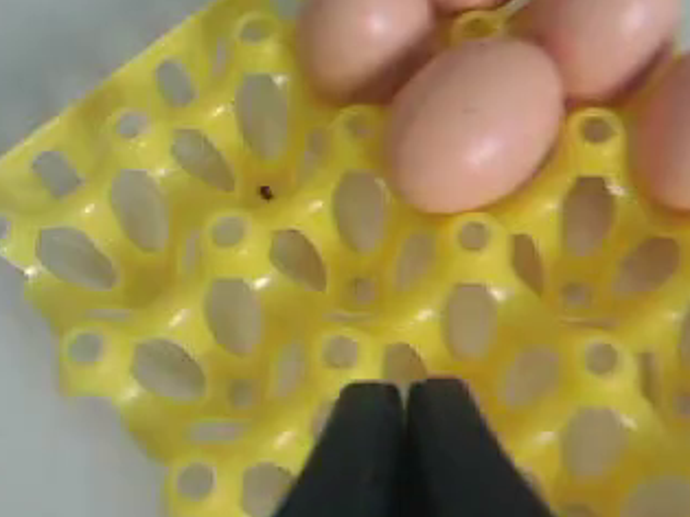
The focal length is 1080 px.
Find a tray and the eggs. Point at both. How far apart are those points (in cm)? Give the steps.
Tray: pixel (198, 314), depth ≈ 29.0 cm
Eggs: pixel (476, 123), depth ≈ 27.8 cm
Gap across the image ≈ 9.0 cm
Depth gap = 29.0 - 27.8 = 1.2 cm
Straight-line distance = √(gap across the image² + depth gap²) = √(9.0² + 1.2²) = 9.1 cm
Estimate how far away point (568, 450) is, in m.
0.279
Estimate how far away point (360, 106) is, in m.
0.307
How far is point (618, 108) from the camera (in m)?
0.310
